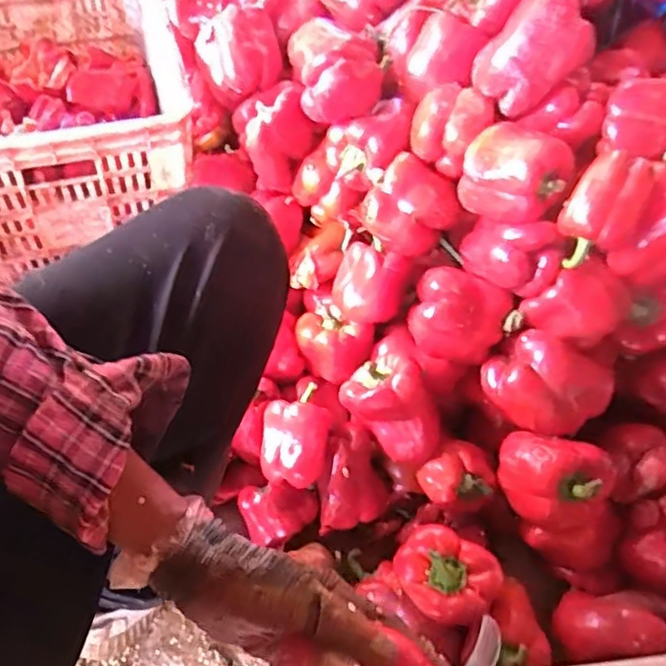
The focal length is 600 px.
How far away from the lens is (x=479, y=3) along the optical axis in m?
0.725

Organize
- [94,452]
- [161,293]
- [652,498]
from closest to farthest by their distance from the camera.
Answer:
[94,452] < [161,293] < [652,498]

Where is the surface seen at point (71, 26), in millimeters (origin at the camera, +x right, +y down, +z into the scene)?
(-452, -518, 1032)

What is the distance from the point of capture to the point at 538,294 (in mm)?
684

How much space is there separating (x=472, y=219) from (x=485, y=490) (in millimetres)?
303

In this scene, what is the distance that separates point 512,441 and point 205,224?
16.85 inches

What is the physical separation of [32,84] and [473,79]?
778mm

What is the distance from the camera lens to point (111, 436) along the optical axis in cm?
29.5

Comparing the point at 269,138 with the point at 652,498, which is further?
the point at 269,138

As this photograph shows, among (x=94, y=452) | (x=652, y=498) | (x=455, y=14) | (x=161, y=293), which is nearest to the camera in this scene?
(x=94, y=452)

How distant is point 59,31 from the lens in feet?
3.384

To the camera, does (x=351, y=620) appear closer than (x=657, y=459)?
Yes

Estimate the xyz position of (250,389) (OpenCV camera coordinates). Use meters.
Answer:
(-0.065, 0.044, 0.451)

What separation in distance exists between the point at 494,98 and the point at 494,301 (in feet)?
0.701

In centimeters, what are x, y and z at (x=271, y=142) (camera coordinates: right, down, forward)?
(-8.5, -23.6, 78.4)

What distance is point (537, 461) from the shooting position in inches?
25.12

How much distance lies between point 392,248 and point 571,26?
265mm

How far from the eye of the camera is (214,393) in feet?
1.460

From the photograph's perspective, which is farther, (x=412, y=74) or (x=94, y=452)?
(x=412, y=74)

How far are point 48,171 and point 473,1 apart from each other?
1.706 feet

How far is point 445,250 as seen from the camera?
84.5cm

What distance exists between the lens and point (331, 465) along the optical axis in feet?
2.295

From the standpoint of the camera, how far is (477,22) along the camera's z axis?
73.4 centimetres
